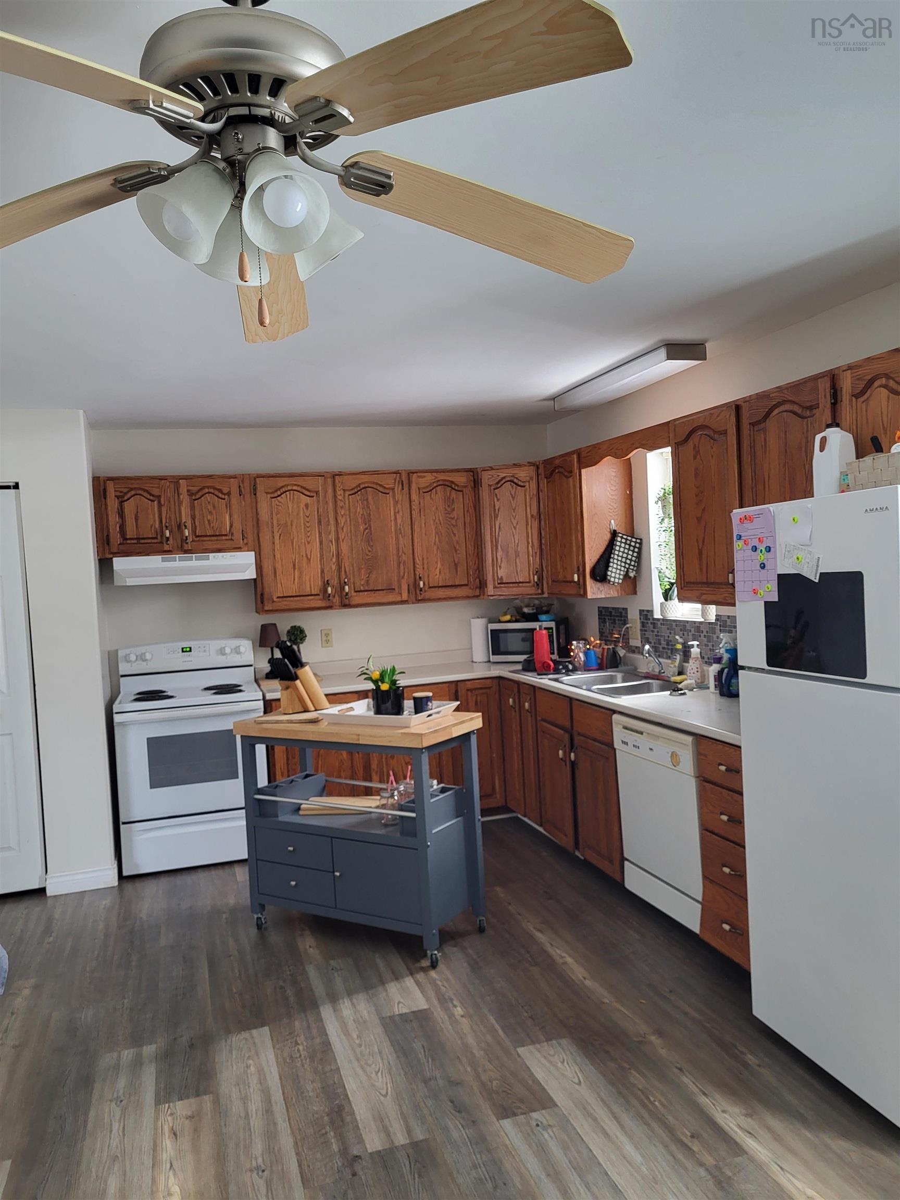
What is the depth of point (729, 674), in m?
3.925
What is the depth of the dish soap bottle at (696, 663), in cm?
431.9
